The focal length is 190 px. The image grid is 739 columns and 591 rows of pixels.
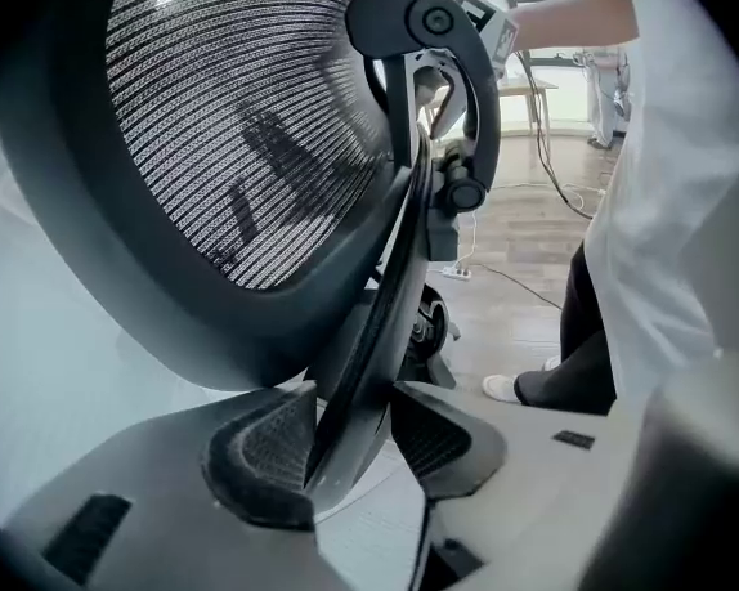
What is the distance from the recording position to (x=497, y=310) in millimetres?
945

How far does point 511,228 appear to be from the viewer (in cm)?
113.6

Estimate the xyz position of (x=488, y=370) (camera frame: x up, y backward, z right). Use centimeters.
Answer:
(-35.6, -82.7, 56.7)

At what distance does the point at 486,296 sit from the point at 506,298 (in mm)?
114

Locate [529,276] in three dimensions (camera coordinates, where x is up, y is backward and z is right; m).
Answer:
(0.103, -0.958, 0.927)

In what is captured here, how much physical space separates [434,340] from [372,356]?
306 millimetres

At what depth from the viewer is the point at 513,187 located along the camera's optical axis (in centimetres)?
129.2

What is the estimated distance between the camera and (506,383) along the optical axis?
76.1 cm

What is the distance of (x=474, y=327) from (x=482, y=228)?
2.378ft

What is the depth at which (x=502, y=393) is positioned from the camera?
743 millimetres

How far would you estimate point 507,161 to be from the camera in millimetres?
1452

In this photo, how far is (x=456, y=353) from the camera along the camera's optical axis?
91.4 cm

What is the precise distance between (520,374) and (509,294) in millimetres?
428

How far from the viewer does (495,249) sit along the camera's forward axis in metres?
1.114

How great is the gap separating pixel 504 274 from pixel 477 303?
25.3cm

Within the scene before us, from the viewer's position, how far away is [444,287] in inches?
43.82

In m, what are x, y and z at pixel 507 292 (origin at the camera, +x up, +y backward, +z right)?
(0.009, -0.966, 0.767)

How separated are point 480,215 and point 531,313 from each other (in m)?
0.790
